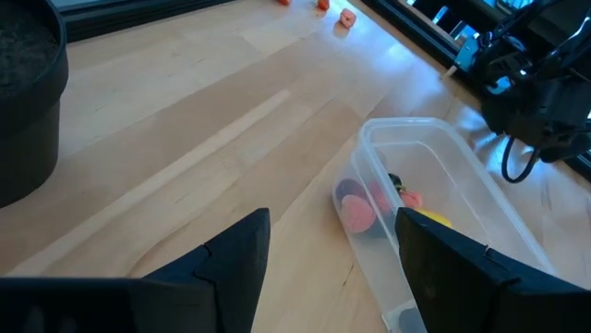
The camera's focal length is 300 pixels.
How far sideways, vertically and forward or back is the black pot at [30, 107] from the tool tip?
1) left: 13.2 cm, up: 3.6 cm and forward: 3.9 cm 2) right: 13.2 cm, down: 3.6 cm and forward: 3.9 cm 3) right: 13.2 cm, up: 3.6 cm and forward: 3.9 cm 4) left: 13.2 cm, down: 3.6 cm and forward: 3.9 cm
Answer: 1
